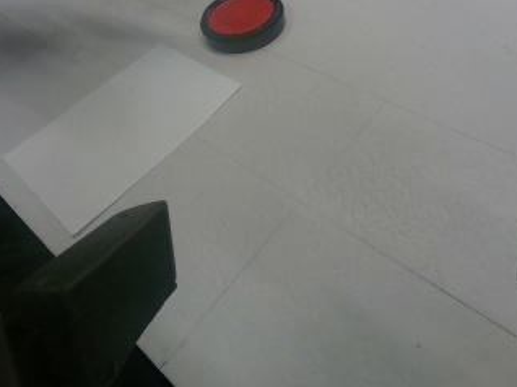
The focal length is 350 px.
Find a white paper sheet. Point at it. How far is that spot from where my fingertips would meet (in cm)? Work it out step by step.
Where the fingertips would meet: pixel (341, 211), depth ~ 11.2 cm
White paper sheet: pixel (86, 156), depth ~ 24.1 cm
Forward = object depth - fingertip depth = 24.1 - 11.2 = 12.9 cm
Right of the fingertips ~ -16.4 cm
Down from the fingertips ~ -3.0 cm
Total distance = sqrt(forward**2 + right**2 + down**2) = sqrt(12.9**2 + (-16.4)**2 + (-3.0)**2) = 21.1 cm
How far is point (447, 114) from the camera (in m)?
0.222
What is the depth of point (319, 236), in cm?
19.0
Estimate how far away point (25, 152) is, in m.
0.250
